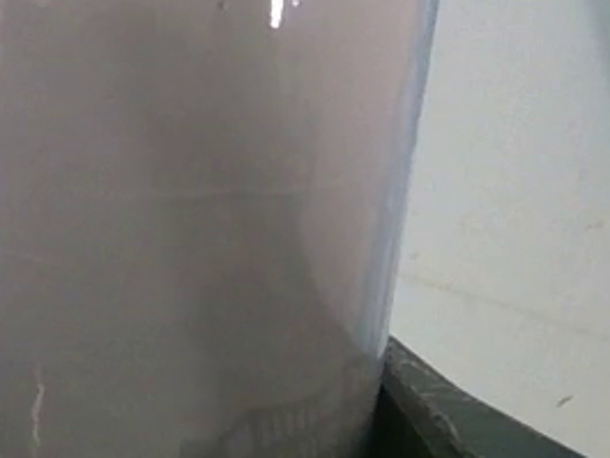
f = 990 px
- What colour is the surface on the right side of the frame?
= It's off-white.
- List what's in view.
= glossy panel-like surface, pale marked surface, dark strip
- Judge whether the point located at 153,72 lies more than 3.3 cm away from the camera.
= yes
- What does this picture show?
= A blurry close-up of a smooth, glossy grey-brown surface with a pale edge, next to an off-white surface and a dark strip at the bottom.
